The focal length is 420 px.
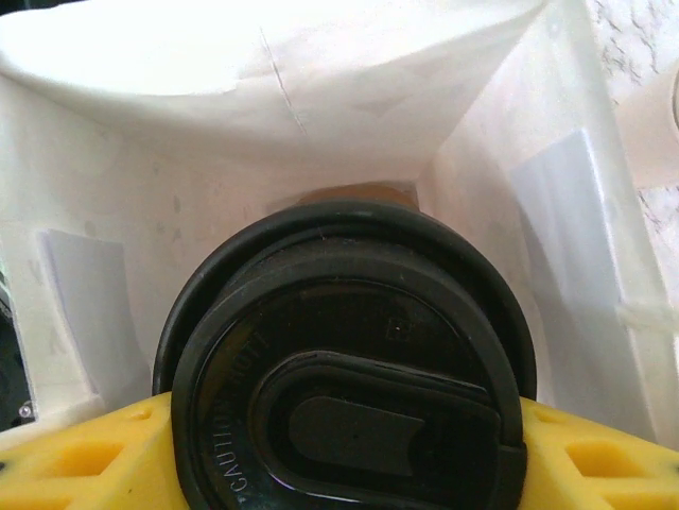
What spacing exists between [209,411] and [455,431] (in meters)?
0.044

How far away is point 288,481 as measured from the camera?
0.247 feet

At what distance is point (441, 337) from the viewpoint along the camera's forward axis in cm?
7.5

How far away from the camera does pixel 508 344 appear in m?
0.087

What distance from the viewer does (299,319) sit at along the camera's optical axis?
0.247 feet

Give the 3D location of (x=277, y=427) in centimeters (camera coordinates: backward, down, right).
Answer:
(-7.5, 3.0, -1.1)

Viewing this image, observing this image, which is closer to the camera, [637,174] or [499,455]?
[499,455]

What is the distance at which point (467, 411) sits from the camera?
0.072 m

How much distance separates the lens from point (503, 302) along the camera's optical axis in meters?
0.086

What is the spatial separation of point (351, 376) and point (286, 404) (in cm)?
1.3

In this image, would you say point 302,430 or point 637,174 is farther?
point 637,174

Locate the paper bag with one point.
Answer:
(318,126)

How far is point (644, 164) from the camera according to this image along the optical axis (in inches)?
10.31

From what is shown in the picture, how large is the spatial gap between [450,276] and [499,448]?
3.2 centimetres

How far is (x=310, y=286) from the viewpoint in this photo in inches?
2.93

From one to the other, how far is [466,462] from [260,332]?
0.141ft

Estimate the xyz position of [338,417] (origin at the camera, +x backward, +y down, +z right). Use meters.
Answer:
(-0.074, 0.028, 0.000)

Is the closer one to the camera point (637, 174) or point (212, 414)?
point (212, 414)
